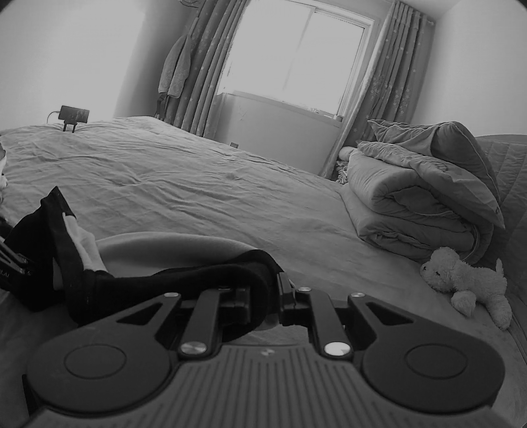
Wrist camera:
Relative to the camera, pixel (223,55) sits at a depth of 215 cm.
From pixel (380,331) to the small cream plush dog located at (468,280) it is 63 cm.
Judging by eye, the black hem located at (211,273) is 12 cm from the camera.
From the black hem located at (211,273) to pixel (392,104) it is 264 cm.
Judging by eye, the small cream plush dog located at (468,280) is 45 cm from the camera.
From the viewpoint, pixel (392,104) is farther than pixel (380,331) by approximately 200 cm.
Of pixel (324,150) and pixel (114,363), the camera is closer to pixel (114,363).
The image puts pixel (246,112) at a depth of 248 cm.
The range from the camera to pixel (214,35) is 211 cm.
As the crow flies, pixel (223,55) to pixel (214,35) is 33 cm.
